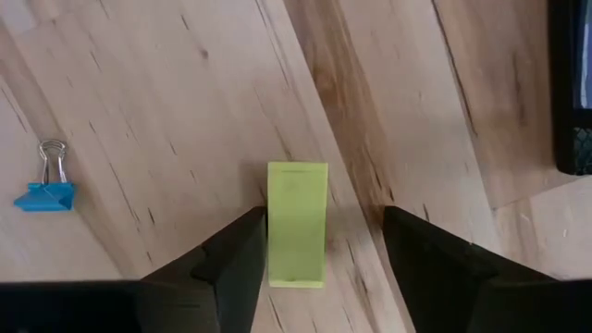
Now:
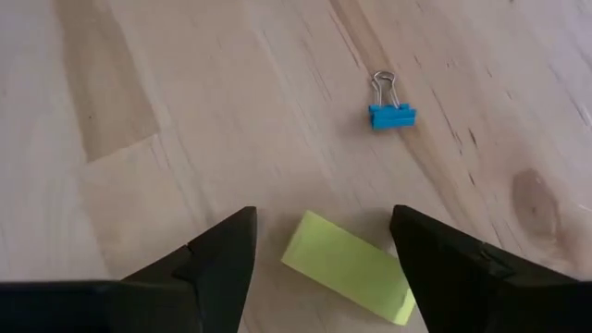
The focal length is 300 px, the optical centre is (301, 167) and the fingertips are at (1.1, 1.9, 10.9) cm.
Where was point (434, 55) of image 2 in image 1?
[110, 124]
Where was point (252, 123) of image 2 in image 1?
out of view
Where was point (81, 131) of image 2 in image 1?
out of view
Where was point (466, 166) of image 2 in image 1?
[144, 244]
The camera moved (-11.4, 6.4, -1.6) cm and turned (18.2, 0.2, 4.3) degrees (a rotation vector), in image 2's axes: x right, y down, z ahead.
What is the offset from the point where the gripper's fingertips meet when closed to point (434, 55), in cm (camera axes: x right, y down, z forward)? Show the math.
Match in image 1: (110, 124)
Lens distortion: small
With the camera's turn undone = (110, 124) rotated by (-18.2, -0.2, -4.3) degrees = (107, 235)
Parallax in x = 107 − 434 = -327 px
Pixels from centre = 107 − 301 = -194 px
Depth = (focal length × move right − pixels from centre × move ahead) ÷ parallax = (300 × (-11.4) − (-194) × (-1.6)) ÷ (-327) = (-3420 − 310.4) ÷ (-327) = -3730.4 ÷ (-327) = 11.4 cm
Right of the camera = (x − centre x) × depth ÷ focal length = (434 − 301) × 11.4 ÷ 300 = 5.1 cm
Down from the camera = (y − centre y) × depth ÷ focal length = (55 − 167) × 11.4 ÷ 300 = -4.3 cm
Offset = (right, down, depth) − fingertips = (5.1, -4.3, 11.4) − (1.1, 1.9, 10.9) = (4.0, -6.2, 0.5) cm
Between the fingers? no
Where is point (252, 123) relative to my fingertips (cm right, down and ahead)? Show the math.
Match in image 1: out of view, so can't triangulate
Depth ≈ 11.0 cm
Right of the camera = (x − centre x) × depth ÷ focal length = (252 − 301) × 11.0 ÷ 300 = -1.8 cm
Down from the camera = (y − centre y) × depth ÷ focal length = (123 − 167) × 11.0 ÷ 300 = -1.6 cm
Offset = (right, down, depth) − fingertips = (-1.8, -1.6, 11.0) − (1.1, 1.9, 10.9) = (-2.9, -3.5, 0.1) cm
Between the fingers? no
